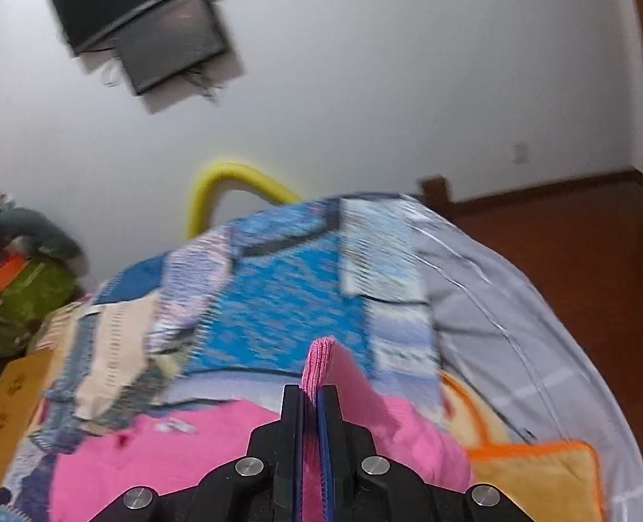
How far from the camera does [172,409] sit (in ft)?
1.24

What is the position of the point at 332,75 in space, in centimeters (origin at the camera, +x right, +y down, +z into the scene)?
(4.7, -70.6, 121.0)

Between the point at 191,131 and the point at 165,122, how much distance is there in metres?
0.12

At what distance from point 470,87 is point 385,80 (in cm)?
35.9

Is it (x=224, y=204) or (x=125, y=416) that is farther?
(x=224, y=204)

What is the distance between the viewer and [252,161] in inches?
54.26

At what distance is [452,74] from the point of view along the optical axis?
1.21 meters

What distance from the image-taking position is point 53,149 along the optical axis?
1226 millimetres

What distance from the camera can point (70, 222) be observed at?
56.18 inches

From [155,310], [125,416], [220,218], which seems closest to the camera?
[125,416]

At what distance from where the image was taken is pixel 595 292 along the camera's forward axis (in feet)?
3.16

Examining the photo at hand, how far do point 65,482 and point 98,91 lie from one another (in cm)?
143.3

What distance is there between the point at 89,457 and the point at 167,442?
0.13m

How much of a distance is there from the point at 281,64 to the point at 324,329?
1.11 meters

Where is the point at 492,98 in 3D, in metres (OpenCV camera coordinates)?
(0.716, -0.710, 1.258)

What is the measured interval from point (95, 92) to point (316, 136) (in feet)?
3.11

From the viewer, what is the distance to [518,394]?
329mm

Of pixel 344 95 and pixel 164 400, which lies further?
pixel 344 95

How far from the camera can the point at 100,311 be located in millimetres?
683

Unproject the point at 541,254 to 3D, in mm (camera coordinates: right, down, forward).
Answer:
(857, -53, 1190)

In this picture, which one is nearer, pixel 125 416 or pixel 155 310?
pixel 125 416

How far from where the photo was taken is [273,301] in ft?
1.76

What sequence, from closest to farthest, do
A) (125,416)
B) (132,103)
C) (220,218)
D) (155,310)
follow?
1. (125,416)
2. (155,310)
3. (132,103)
4. (220,218)
